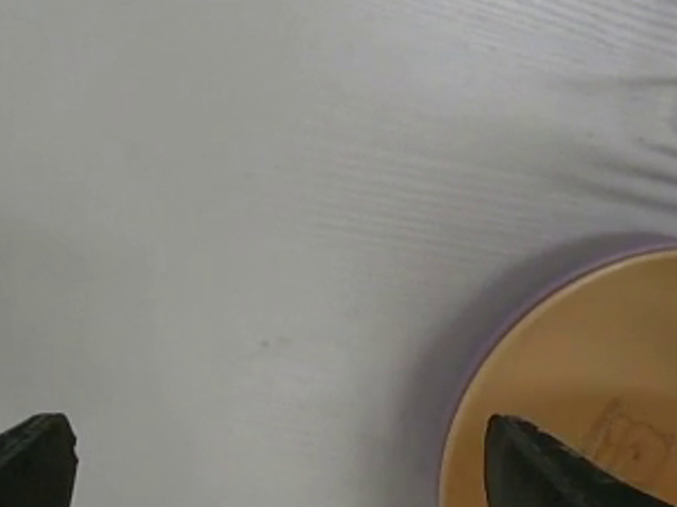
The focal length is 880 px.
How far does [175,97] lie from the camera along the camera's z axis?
341mm

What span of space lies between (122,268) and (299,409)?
9.9 centimetres

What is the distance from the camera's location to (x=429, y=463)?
401 millimetres

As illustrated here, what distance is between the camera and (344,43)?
1.137 feet

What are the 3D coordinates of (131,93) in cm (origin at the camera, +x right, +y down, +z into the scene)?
(-7.9, -6.0, 33.7)

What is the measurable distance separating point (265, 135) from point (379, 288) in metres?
0.080

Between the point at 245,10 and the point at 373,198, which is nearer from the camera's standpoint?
the point at 245,10

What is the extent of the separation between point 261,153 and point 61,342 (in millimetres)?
113

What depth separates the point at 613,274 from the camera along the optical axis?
371mm

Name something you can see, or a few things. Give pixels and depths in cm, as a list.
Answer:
- amber plate (660,427): 40.3 cm
- lavender plate (492,351): 36.0 cm

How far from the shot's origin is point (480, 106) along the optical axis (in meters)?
0.362

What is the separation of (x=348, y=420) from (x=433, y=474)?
0.051 metres

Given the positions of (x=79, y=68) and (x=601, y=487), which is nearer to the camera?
(x=601, y=487)

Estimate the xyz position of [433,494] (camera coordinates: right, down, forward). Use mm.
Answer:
(45, 113, 405)

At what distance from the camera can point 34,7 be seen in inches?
12.76

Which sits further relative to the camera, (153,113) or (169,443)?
(169,443)

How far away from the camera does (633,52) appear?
36.8 cm

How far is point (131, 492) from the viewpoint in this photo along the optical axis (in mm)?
379
